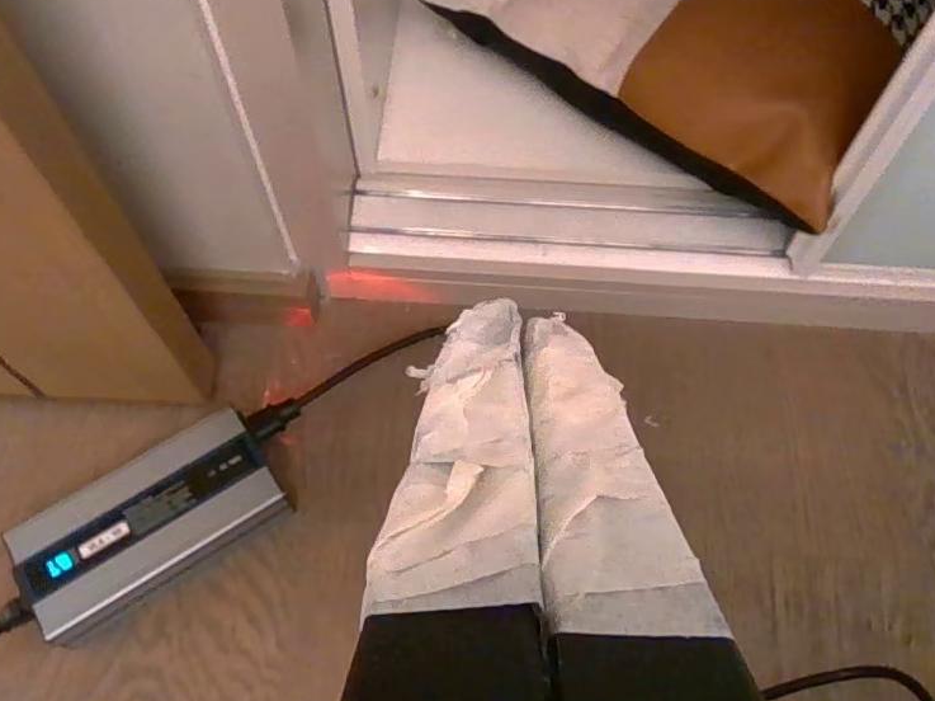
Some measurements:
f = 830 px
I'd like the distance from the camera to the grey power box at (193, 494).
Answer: 0.67 m, roughly.
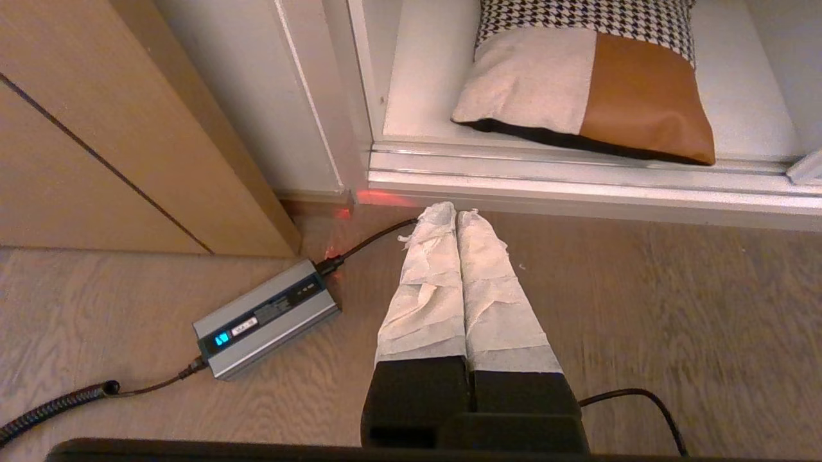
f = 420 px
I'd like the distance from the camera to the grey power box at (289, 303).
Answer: 0.67 m, roughly.
